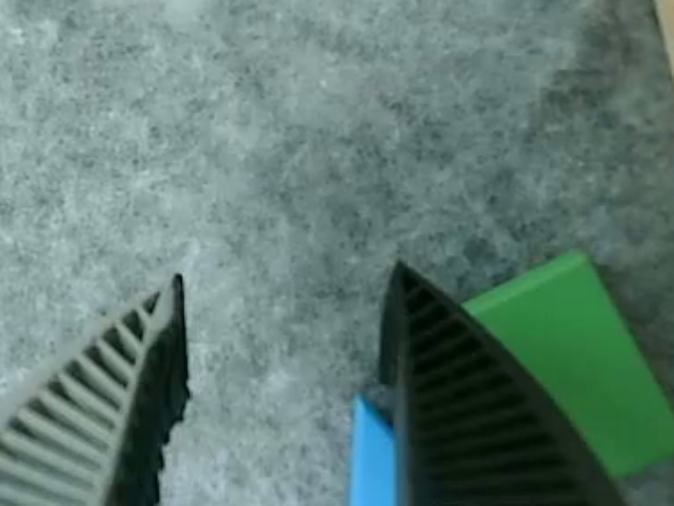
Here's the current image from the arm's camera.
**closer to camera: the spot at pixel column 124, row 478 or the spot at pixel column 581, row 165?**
Between the spot at pixel column 124, row 478 and the spot at pixel column 581, row 165, the one that comes first in depth is the spot at pixel column 124, row 478.

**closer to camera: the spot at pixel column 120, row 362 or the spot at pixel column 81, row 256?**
Between the spot at pixel column 120, row 362 and the spot at pixel column 81, row 256, the one that comes first in depth is the spot at pixel column 120, row 362.

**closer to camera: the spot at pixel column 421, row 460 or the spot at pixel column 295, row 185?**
Between the spot at pixel column 421, row 460 and the spot at pixel column 295, row 185, the one that comes first in depth is the spot at pixel column 421, row 460.

